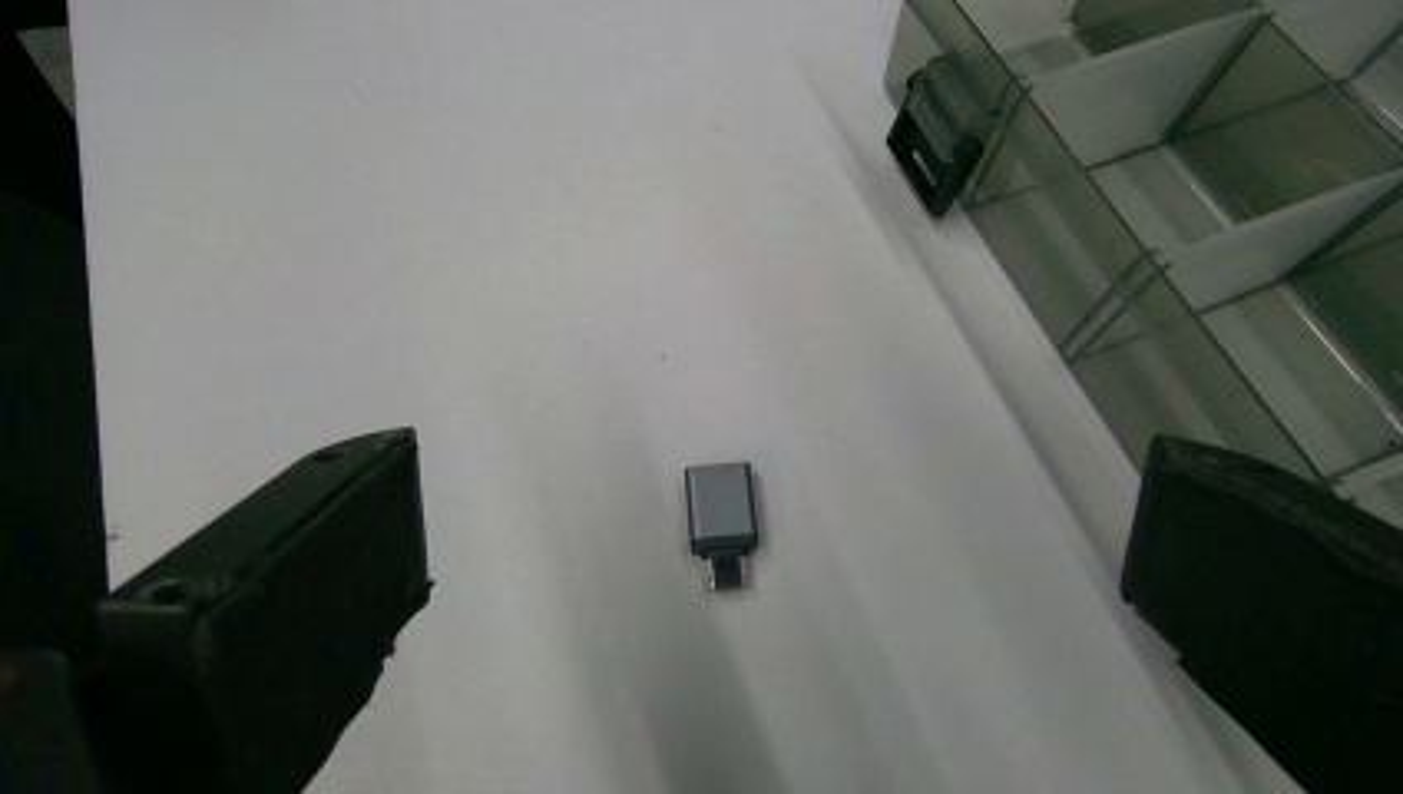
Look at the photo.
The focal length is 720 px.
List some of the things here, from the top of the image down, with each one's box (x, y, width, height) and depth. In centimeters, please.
clear plastic divided box: [887, 0, 516, 526]; 18.8 cm
black plastic clip: [887, 73, 96, 145]; 17.9 cm
gray USB-C adapter: [685, 463, 73, 129]; 14.9 cm

